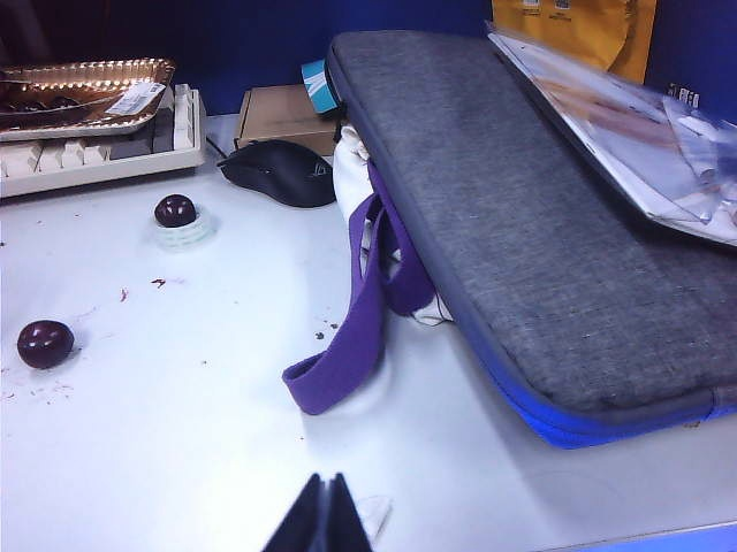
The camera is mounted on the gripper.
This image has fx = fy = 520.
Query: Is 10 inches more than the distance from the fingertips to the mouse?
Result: No
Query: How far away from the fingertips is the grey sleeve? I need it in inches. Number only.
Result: 9.2
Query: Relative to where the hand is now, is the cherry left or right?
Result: left
